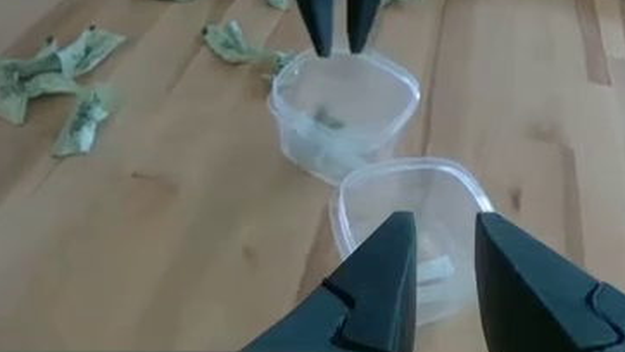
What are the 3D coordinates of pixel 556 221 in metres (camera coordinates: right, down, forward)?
(0.168, 0.032, 0.368)

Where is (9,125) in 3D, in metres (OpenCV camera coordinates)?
(-0.190, -0.033, 0.391)

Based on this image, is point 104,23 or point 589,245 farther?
point 104,23

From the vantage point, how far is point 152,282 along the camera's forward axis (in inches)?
12.80

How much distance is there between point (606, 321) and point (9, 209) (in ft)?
1.16

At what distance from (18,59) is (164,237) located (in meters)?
0.18

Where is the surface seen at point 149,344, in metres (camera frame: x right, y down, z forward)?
(-0.079, 0.084, 0.302)

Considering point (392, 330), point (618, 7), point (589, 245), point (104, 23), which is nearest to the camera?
point (392, 330)

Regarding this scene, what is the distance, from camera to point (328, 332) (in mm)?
63

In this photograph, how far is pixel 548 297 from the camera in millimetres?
69

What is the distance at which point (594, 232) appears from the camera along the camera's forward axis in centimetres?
36.5

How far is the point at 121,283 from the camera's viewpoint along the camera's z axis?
1.061 feet

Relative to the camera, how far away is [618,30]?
0.54 metres

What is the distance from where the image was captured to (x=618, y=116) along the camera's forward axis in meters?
0.45

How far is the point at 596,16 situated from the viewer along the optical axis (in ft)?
1.82

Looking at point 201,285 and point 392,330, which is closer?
point 392,330

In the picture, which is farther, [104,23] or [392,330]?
[104,23]

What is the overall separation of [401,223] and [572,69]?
46.1 cm

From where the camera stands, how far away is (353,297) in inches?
2.80

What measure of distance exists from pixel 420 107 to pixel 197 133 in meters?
0.17

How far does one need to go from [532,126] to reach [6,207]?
0.36 meters

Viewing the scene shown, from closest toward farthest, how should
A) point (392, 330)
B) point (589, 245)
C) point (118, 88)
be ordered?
1. point (392, 330)
2. point (589, 245)
3. point (118, 88)

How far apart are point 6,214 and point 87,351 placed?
10.1 centimetres
